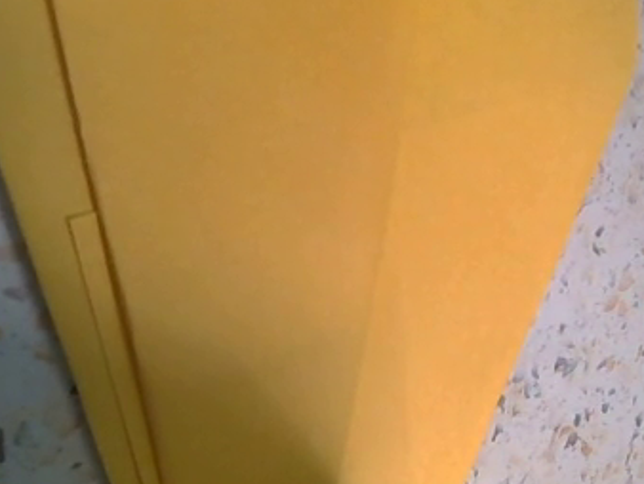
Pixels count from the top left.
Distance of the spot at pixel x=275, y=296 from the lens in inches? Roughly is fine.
It's 3 inches away.
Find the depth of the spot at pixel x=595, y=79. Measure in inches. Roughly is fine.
It's roughly 4 inches from the lens.
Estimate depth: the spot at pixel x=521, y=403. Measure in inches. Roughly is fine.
Estimated at 4 inches.
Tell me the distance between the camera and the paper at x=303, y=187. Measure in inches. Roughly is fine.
Somewhere near 3 inches.
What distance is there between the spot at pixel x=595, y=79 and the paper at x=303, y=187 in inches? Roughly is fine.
Looks like 2 inches.
